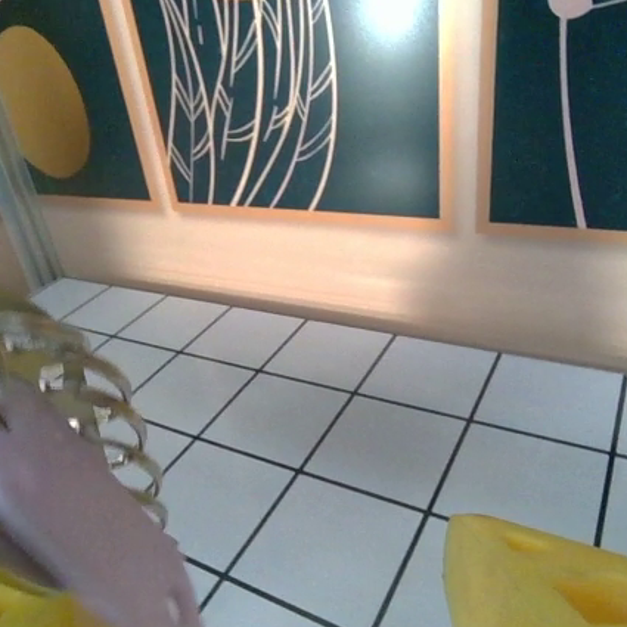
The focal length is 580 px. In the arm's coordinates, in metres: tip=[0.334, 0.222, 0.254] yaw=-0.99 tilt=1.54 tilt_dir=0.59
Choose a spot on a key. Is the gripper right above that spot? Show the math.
Key: pixel (73, 527)
Going straight down, the gripper lands: below the picture
Error right in the picture ~ -0.023 m
Error up in the picture ~ -0.013 m, after correcting for the viewing angle (in raw pixels, the point is above the landing spot)
Picture right, in the arm's axes = (cos(yaw), sin(yaw)) = (cos(-0.99), sin(-0.99)) = (0.549, -0.836)
Picture up, in the arm's axes = (-sin(yaw), cos(yaw)) = (0.836, 0.549)
Move = error right * picture right + error up * picture up = -0.023 * (0.549, -0.836) + (-0.013) * (0.836, 0.549) = (-0.023, 0.012) m
Target = tip + move = (0.334, 0.222) + (-0.023, 0.012) = (0.311, 0.234) m
Length of the move = sqrt((-0.023)**2 + 0.012**2) = 0.026 m
Lined up (within 0.02 m)? 0.026 >= 0.02, so no
